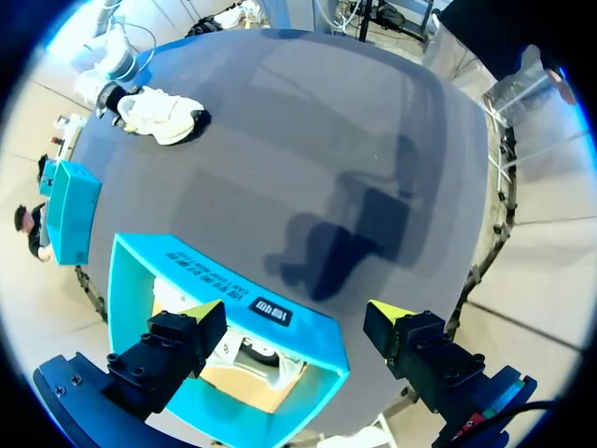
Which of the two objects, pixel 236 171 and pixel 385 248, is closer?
pixel 385 248

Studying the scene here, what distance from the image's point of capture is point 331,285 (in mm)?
312

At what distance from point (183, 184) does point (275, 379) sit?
434 mm

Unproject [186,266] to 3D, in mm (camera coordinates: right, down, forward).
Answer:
(-163, 55, 254)

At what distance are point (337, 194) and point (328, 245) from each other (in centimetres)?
8.5

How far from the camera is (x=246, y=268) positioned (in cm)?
32.7

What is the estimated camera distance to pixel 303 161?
1.071 ft

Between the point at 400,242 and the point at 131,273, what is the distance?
18.95 inches

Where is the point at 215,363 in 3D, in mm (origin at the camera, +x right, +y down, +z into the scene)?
(-160, 267, 300)

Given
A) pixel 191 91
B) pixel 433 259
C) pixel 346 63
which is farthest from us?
pixel 191 91

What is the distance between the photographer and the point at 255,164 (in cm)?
33.4

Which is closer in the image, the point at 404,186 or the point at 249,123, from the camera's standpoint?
the point at 404,186

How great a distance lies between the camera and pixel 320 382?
0.685 feet

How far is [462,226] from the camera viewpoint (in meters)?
0.291

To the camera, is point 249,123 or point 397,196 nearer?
point 397,196

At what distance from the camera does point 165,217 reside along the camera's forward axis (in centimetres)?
35.0

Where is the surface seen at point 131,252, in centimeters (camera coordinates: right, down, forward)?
(-23.0, 3.3, 20.1)

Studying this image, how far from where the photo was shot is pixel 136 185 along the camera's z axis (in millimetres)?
366

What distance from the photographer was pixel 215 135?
1.135ft

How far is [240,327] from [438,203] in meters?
0.377

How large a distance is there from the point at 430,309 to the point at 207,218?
0.456m

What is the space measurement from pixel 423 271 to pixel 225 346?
1.279 ft

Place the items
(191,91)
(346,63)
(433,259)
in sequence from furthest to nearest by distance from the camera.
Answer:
(191,91)
(346,63)
(433,259)
